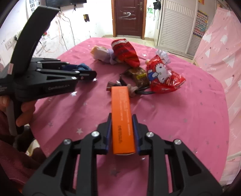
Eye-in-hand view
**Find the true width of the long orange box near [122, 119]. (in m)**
0.024

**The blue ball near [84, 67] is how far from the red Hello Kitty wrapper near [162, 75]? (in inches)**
5.8

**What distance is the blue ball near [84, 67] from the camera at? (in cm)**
17.0

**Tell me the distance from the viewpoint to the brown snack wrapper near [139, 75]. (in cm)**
16.4

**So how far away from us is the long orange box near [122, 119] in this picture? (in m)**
0.106

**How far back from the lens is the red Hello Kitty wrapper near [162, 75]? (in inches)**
5.5

